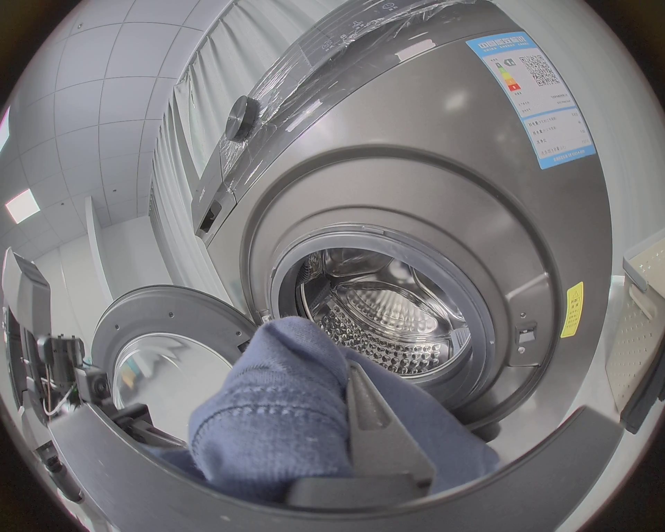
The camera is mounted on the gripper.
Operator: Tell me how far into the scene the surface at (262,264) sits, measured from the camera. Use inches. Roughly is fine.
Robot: 11 inches
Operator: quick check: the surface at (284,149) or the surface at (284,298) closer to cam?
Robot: The surface at (284,149)
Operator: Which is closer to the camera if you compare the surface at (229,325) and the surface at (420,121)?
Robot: The surface at (420,121)
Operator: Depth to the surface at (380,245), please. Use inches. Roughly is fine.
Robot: 6 inches
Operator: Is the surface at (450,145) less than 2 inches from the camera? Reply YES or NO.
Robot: NO
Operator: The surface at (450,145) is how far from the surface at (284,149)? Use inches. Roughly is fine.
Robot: 6 inches
